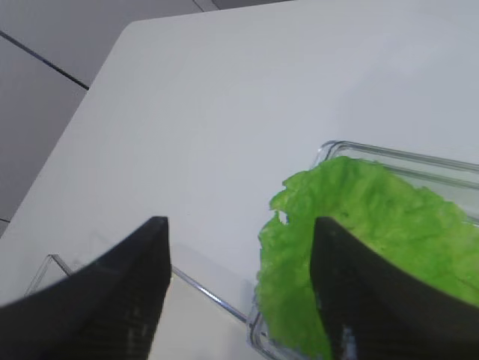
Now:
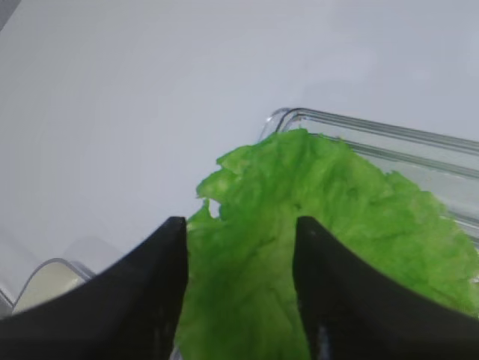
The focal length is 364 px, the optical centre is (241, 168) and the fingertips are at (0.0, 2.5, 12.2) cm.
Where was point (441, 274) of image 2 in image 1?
[464, 267]
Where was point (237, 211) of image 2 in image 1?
[295, 217]
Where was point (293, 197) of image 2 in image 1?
[341, 207]
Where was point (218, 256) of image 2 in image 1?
[284, 250]
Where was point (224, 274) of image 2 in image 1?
[290, 262]
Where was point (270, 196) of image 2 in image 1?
[320, 206]
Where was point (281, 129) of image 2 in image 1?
[330, 157]
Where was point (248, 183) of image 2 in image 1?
[301, 197]
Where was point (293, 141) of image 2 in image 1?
[336, 165]
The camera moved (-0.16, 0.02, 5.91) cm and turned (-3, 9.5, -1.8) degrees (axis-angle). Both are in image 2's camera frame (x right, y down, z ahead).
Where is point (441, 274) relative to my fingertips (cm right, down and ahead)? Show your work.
In image 1: (464, 267)
Lens distortion: small
With the camera's turn undone = (464, 267) rotated by (3, -9.5, 1.8) degrees = (383, 245)
Disparity in x = 383 − 441 = -58 px
Pixels from centre = 383 − 241 = 142 px
Depth = (focal length × move right − pixels from centre × move ahead) ÷ disparity = (364 × (-0.16) − 142 × 5.91) ÷ (-58) = (-58.24 − 839.22) ÷ (-58) = -897.46 ÷ (-58) = 15.5 cm
Right of the camera = (x − centre x) × depth ÷ focal length = (441 − 241) × 15.5 ÷ 364 = 8.5 cm
Down from the camera = (y − centre y) × depth ÷ focal length = (274 − 168) × 15.5 ÷ 364 = 4.5 cm
Offset = (right, down, depth) − fingertips = (8.5, 4.5, 15.5) − (0.0, 2.5, 12.2) = (8.5, 2.0, 3.3) cm
Between the fingers? no
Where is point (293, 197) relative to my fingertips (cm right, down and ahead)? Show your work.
In image 1: (341, 207)
Lens distortion: small
With the camera's turn undone = (341, 207) rotated by (3, -9.5, 1.8) degrees = (277, 189)
Disparity in x = 277 − 293 = -16 px
Pixels from centre = 277 − 241 = 36 px
Depth = (focal length × move right − pixels from centre × move ahead) ÷ disparity = (364 × (-0.16) − 36 × 5.91) ÷ (-16) = (-58.24 − 212.76) ÷ (-16) = -271 ÷ (-16) = 16.9 cm
Right of the camera = (x − centre x) × depth ÷ focal length = (293 − 241) × 16.9 ÷ 364 = 2.4 cm
Down from the camera = (y − centre y) × depth ÷ focal length = (197 − 168) × 16.9 ÷ 364 = 1.3 cm
Offset = (right, down, depth) − fingertips = (2.4, 1.3, 16.9) − (0.0, 2.5, 12.2) = (2.4, -1.2, 4.7) cm
Between the fingers? no
